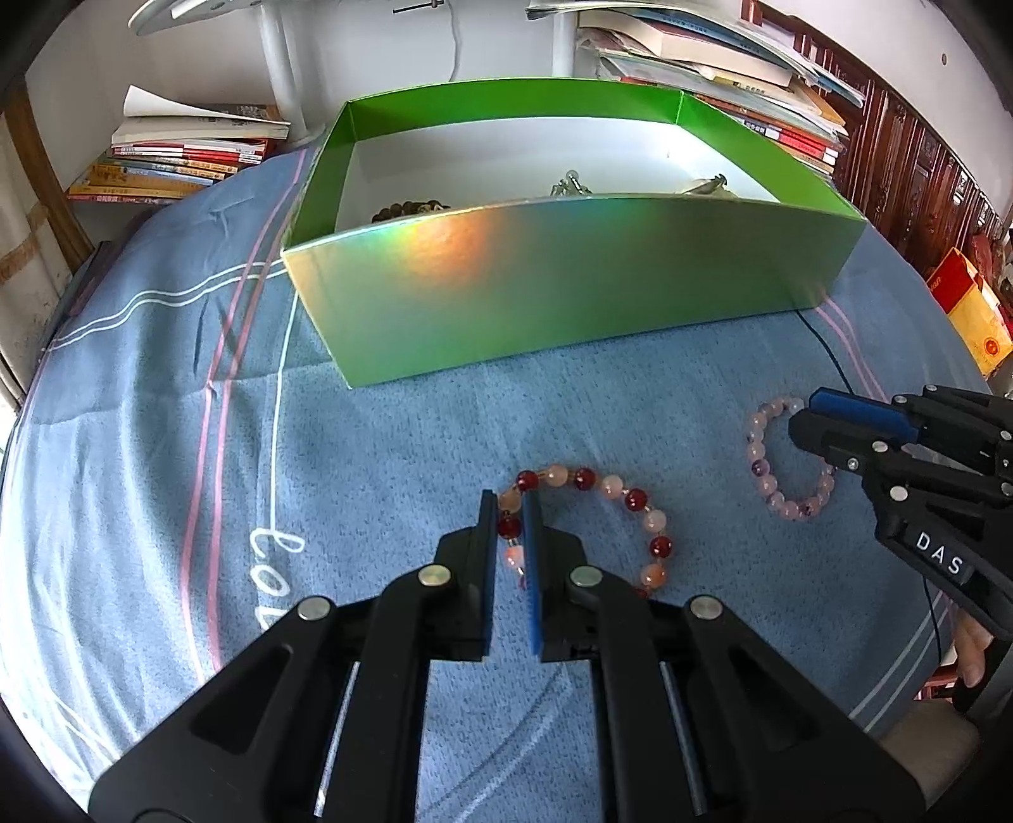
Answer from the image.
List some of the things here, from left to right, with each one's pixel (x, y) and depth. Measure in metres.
- green box: [443, 226], 0.101 m
- red beaded bracelet: [653, 575], 0.114 m
- pink beaded bracelet: [806, 509], 0.122 m

